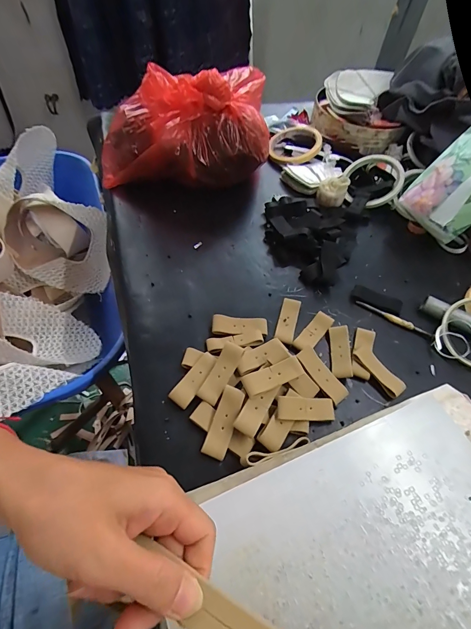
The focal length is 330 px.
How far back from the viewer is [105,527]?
0.505ft

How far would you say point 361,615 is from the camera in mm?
203

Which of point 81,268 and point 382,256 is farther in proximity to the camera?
point 81,268

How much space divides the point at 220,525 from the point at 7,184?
0.662m

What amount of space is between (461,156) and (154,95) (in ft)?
1.268

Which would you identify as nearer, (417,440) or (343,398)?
(417,440)

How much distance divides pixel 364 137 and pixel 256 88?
0.649 ft

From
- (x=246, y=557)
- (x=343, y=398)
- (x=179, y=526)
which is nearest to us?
(x=179, y=526)

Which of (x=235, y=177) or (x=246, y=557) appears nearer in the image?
(x=246, y=557)

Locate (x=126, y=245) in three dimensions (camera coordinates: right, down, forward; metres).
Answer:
(-0.143, -0.091, 0.429)

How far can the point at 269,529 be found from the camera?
0.226 meters

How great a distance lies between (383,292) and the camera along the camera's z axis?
416 millimetres

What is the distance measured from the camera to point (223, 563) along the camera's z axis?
0.211 m

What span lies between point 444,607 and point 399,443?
0.099 metres

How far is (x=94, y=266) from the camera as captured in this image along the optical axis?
0.585 metres

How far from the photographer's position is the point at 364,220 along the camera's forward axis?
48.8 cm

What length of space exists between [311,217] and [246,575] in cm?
40.6

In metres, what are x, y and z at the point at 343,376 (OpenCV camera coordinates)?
(0.113, 0.065, 0.340)

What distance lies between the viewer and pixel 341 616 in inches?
7.95

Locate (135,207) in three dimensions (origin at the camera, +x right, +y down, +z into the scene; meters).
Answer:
(-0.145, -0.155, 0.472)

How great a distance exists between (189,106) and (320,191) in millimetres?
220

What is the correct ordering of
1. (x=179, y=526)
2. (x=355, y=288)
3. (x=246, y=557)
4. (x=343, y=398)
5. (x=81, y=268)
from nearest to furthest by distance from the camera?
1. (x=179, y=526)
2. (x=246, y=557)
3. (x=343, y=398)
4. (x=355, y=288)
5. (x=81, y=268)

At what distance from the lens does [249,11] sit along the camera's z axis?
1062 millimetres
